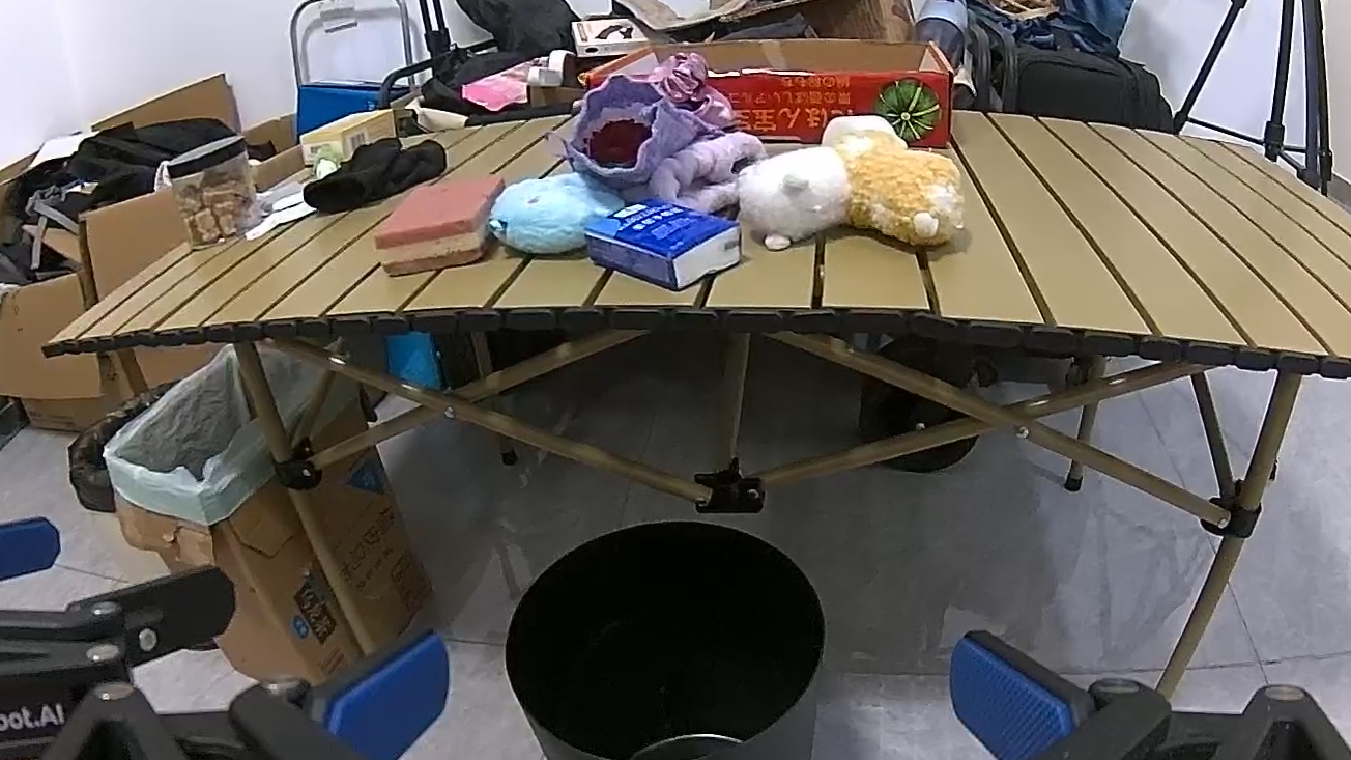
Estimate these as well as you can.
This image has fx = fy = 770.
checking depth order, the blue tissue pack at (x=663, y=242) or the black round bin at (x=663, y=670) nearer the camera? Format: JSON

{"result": "blue tissue pack"}

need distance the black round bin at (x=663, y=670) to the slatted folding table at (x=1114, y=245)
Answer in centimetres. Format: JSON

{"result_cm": 50.2}

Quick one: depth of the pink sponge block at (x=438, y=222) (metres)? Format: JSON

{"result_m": 0.459}

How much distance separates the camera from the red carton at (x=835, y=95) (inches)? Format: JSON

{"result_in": 24.5}

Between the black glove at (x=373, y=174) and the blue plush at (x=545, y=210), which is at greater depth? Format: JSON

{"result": "black glove"}

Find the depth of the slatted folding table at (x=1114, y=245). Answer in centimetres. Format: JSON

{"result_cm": 44.4}

